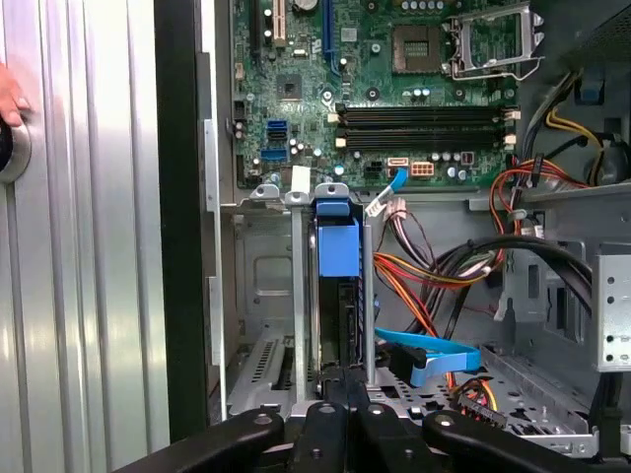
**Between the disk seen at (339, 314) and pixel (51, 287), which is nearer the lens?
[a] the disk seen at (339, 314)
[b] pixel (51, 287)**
a

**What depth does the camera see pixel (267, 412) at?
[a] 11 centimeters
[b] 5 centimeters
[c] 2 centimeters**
a

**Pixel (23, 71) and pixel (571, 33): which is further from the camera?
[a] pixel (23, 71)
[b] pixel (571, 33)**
a

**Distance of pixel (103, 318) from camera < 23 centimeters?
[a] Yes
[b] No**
b

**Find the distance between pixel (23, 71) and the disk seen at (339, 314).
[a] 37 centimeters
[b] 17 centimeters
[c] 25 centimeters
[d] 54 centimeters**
a

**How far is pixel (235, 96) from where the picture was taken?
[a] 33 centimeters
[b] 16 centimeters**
a

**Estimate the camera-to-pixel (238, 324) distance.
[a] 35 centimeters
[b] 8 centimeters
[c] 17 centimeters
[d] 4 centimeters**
a

